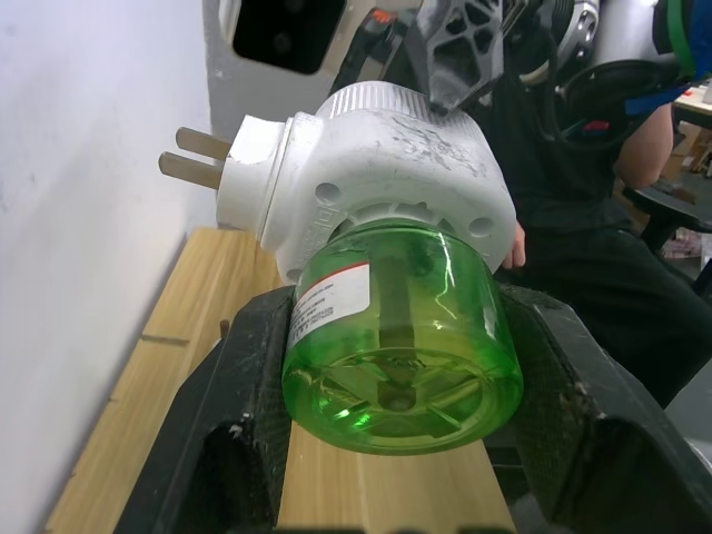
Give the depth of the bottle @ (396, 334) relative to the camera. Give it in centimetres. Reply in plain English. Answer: 6.6 cm, roughly.
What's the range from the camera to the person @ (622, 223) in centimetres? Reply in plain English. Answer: Depth: 91.3 cm.
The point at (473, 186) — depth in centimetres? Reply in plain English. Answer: 9.5 cm.
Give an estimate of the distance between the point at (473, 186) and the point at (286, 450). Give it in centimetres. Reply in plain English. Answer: Roughly 6.5 cm in a straight line.
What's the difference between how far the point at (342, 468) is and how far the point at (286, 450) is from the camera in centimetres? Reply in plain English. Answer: Around 23.1 cm deeper.
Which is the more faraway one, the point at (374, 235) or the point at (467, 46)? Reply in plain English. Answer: My answer is the point at (467, 46).
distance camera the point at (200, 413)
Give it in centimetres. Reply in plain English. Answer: 6.1 cm, roughly.
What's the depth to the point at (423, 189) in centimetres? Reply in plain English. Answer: It's roughly 9.4 cm from the lens.
